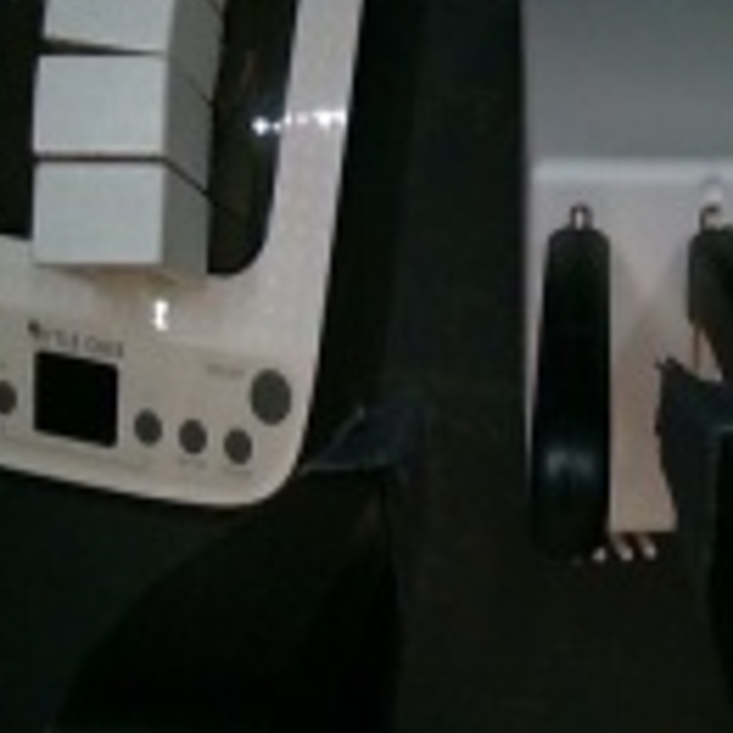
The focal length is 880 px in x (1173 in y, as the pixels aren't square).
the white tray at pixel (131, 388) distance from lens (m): 0.266
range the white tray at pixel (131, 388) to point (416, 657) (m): 0.103
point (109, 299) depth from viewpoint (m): 0.264
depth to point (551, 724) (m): 0.265
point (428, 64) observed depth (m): 0.275
